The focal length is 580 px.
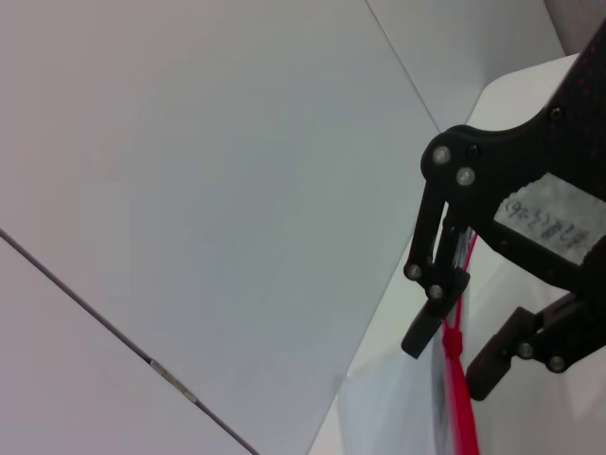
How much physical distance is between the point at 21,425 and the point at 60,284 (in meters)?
0.08

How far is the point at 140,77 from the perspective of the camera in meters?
0.38

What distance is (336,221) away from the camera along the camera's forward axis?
498 millimetres

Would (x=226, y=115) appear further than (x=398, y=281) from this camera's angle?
No

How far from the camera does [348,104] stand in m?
0.53

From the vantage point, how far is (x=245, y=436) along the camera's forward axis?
1.345ft

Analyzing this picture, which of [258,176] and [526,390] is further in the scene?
[258,176]

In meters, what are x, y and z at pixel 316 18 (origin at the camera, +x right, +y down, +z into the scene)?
(0.017, -0.184, 0.505)

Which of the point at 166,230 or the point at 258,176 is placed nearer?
the point at 166,230

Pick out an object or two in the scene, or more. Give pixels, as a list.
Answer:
- red strip [461,409]

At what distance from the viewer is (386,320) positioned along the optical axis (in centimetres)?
50.1

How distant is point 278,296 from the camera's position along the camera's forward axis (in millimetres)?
444

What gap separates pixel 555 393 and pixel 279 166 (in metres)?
0.25

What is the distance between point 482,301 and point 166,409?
0.25 m

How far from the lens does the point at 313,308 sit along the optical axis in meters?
0.47

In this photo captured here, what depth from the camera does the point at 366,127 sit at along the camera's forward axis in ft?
1.77

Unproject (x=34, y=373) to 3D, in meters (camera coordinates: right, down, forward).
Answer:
(-0.143, 0.078, 0.317)

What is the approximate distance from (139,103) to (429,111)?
0.35 meters
